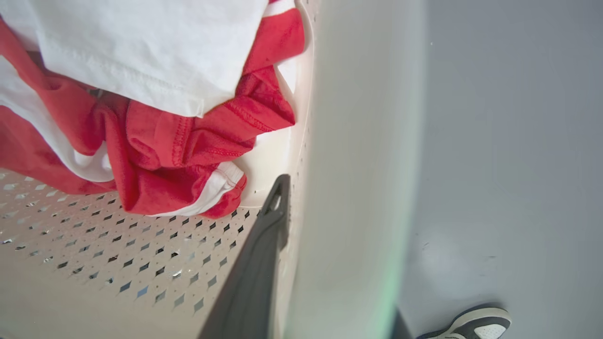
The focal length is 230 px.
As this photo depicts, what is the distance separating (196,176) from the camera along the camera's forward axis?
171mm
